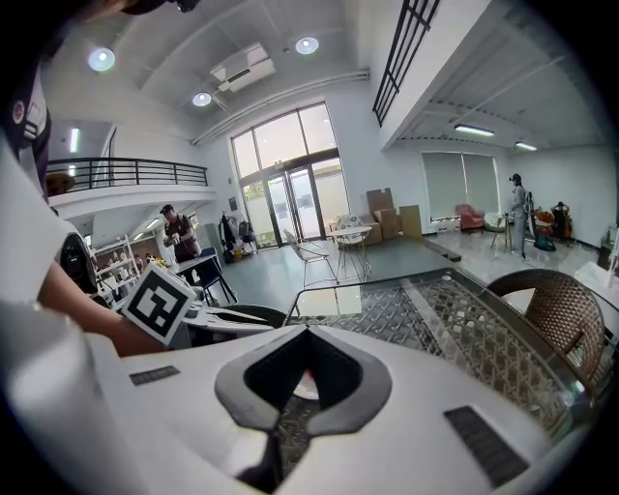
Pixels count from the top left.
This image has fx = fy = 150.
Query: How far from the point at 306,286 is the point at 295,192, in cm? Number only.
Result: 308
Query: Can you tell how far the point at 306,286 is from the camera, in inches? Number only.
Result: 73
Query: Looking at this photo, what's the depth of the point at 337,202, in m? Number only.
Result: 3.87
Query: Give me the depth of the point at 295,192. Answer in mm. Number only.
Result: 4002
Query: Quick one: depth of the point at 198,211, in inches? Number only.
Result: 174
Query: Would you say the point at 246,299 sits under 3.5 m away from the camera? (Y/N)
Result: Y
